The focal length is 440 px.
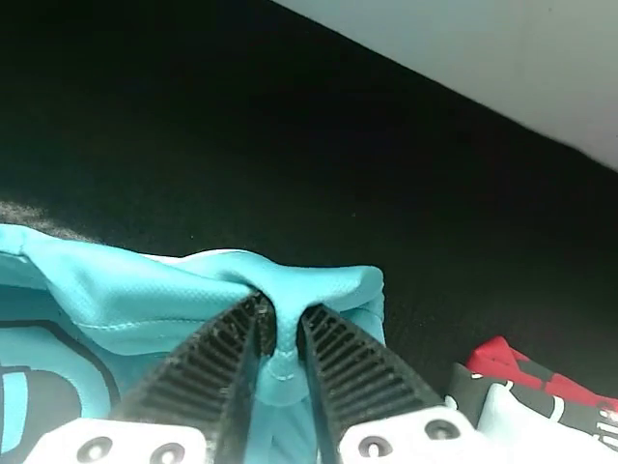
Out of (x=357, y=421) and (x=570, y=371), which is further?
(x=570, y=371)

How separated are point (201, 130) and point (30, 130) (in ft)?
0.31

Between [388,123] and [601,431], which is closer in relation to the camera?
[601,431]

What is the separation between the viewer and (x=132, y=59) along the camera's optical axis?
277 mm

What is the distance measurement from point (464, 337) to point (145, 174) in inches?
8.02

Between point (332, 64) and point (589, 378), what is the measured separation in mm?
249

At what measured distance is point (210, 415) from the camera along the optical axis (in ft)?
0.28

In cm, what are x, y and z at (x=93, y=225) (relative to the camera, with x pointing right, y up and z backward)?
(-11.3, 0.0, -23.6)

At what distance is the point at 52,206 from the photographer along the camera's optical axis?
0.24m

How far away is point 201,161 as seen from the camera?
0.26 m

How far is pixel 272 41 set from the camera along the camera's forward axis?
0.30m

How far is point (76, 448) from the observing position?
7.2 cm

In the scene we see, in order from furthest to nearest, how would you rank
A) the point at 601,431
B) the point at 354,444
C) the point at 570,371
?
the point at 570,371 → the point at 601,431 → the point at 354,444

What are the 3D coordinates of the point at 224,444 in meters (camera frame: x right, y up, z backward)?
(-0.015, -0.040, -0.081)

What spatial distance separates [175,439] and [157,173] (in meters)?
0.20

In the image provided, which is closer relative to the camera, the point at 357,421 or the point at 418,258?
the point at 357,421

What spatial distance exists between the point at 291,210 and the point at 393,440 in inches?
7.48

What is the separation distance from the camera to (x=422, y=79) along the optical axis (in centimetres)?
30.8

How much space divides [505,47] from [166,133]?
0.21 metres

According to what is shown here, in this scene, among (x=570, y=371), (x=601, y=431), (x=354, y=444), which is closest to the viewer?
(x=354, y=444)

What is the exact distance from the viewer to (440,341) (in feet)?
0.81

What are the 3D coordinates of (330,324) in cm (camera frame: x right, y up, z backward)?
(0.7, -2.6, -11.5)

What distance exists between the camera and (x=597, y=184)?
0.30 metres
